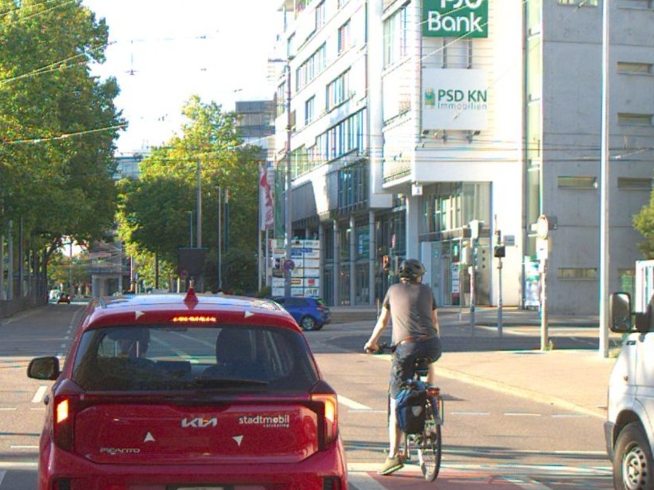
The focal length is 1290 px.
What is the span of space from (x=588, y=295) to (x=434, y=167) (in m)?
10.4

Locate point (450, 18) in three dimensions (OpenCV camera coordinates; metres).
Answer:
(6.45, -11.34, 69.01)

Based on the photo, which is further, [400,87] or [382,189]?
[382,189]

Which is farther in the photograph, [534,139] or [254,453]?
[534,139]

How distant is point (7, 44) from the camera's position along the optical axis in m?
63.9

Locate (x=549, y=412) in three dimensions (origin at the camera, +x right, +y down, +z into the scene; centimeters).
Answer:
(299, 216, 1758)

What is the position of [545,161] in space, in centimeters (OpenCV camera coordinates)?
(1068, -392, 6485)

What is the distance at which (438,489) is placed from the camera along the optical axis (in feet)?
33.8

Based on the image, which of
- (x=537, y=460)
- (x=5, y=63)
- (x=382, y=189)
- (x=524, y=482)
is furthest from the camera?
(x=382, y=189)

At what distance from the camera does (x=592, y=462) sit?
1229cm

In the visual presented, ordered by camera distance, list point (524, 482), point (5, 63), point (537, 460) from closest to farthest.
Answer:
point (524, 482) < point (537, 460) < point (5, 63)

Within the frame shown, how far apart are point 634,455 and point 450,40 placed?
61.2 metres

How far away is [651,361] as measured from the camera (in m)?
9.31

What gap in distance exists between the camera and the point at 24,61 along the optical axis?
65.0 meters

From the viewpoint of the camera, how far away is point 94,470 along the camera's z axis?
6.16 metres

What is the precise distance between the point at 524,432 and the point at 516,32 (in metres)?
57.3

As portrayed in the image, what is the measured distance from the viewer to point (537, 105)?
67250 millimetres

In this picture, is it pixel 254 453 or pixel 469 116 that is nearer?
pixel 254 453

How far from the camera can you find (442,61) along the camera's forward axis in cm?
6933

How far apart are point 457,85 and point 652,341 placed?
198 ft

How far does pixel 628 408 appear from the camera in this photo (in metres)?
9.63

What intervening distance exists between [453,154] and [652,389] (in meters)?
60.4

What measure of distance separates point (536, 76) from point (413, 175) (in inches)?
312
